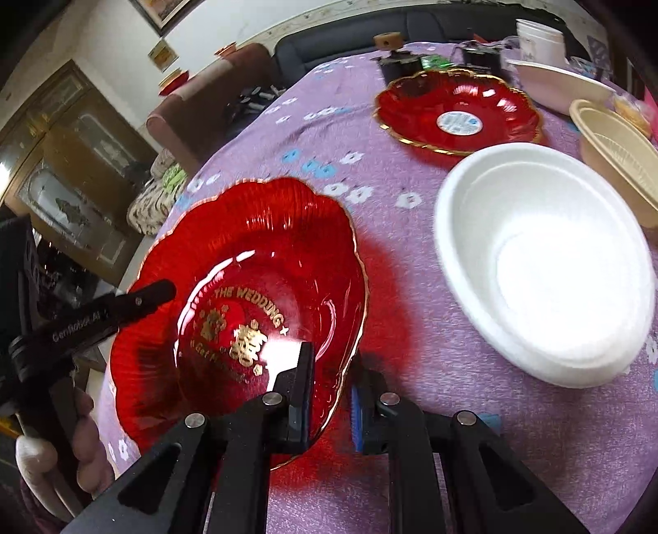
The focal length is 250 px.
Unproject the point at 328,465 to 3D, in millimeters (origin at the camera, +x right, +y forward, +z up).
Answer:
(2, 108, -96)

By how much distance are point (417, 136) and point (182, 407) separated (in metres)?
0.30

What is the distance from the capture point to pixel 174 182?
1.49 meters

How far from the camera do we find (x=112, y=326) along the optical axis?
0.10m

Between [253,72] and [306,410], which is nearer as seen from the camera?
[306,410]

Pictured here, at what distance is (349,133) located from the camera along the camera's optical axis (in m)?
0.24

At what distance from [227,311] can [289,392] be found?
0.12 meters

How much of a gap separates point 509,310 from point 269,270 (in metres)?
0.16

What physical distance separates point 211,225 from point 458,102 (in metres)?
0.28

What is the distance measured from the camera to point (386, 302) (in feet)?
0.46

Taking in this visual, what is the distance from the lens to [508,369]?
0.10 meters

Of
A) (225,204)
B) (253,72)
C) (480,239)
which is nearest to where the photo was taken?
(480,239)

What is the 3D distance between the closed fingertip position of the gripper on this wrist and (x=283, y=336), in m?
0.04

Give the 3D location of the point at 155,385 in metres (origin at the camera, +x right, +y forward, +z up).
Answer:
(-0.132, 0.152, -0.079)

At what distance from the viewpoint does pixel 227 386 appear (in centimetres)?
15.5

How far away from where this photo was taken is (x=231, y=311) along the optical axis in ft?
0.59

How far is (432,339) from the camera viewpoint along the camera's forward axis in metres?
0.12

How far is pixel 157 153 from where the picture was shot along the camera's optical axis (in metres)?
2.37

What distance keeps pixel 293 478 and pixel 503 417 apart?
4.54 inches

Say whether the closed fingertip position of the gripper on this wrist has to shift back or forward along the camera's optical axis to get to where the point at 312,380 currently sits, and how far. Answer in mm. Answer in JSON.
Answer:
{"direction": "back", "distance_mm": 34}

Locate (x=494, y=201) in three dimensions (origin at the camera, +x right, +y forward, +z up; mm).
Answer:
(98, 116, 48)

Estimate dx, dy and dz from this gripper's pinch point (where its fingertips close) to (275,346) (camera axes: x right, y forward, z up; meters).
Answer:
(-0.032, 0.026, -0.003)

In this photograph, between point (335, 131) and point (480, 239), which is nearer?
point (480, 239)

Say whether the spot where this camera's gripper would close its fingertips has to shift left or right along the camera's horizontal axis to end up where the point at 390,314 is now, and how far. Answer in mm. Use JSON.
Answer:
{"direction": "right", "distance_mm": 35}

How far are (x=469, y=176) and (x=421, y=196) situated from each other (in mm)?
58

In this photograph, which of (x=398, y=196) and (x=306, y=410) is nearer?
(x=306, y=410)

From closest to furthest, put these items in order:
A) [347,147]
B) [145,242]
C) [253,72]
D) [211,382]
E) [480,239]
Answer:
[480,239] → [211,382] → [347,147] → [253,72] → [145,242]
